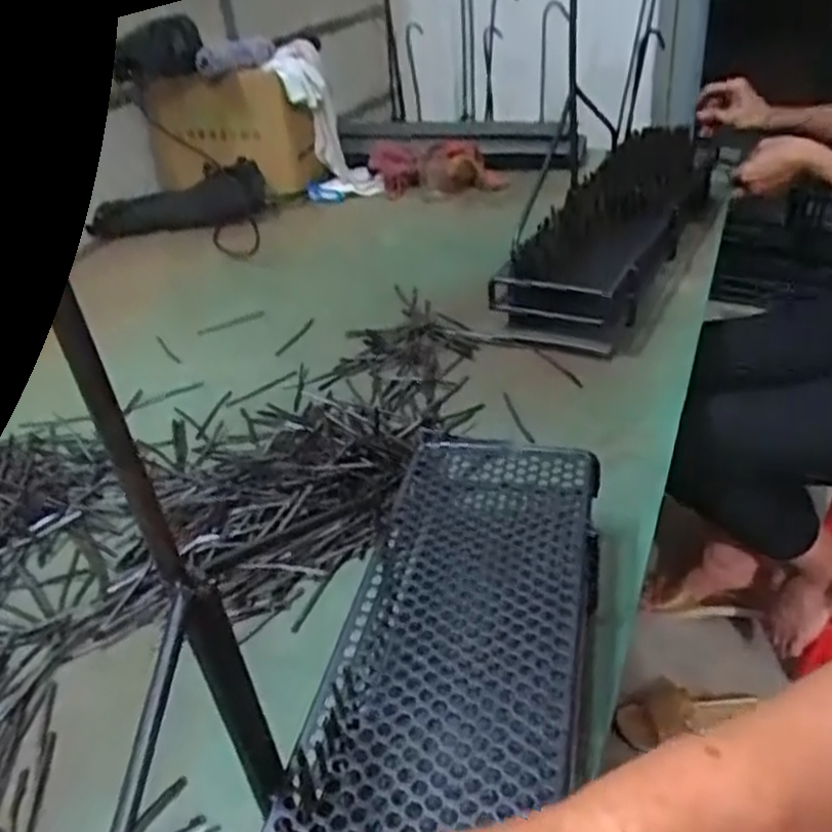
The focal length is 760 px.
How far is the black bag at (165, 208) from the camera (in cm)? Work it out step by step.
Edges: (91, 235), (264, 178)
Actual size ≈ 32.1 cm
Apparent size = sqrt((264 - 91)^2 + (235 - 178)^2) = 182 px
Depth = focal length * actual size / apparent size = 760 * 32.1 / 182 = 134.0 cm
